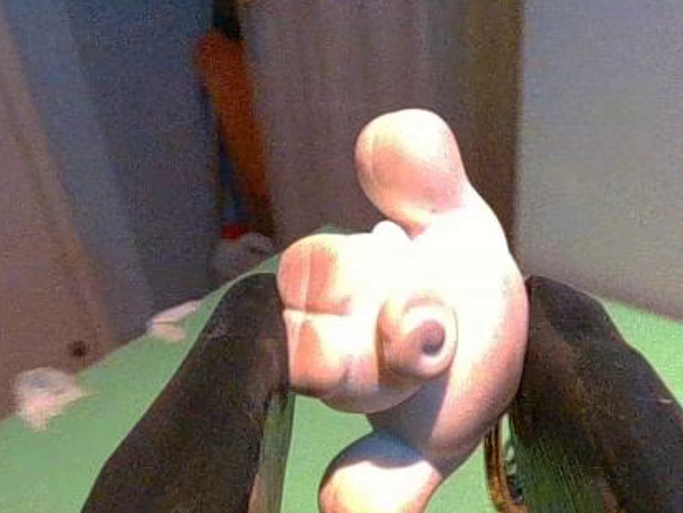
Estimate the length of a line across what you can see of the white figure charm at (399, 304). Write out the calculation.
True size ~ 5.0 cm
Endpoints: (359, 134), (442, 481)
Size in pixels = sqrt((442 - 359)**2 + (481 - 134)**2) = 357 px
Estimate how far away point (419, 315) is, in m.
0.081
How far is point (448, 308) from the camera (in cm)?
8.4
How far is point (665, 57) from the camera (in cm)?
46.6
